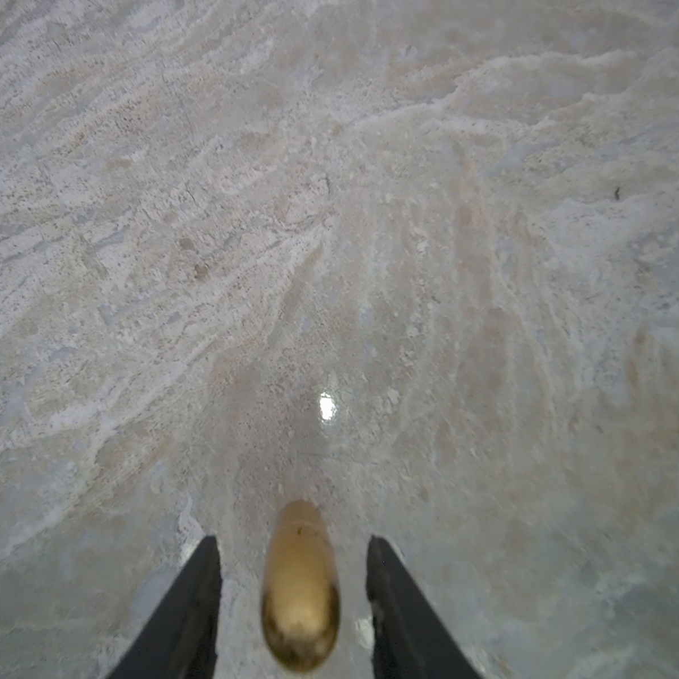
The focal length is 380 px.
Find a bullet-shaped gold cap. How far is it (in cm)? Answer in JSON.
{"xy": [297, 632], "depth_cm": 6.6}
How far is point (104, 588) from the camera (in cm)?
13.9
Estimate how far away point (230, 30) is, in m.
0.179
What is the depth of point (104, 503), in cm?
14.4
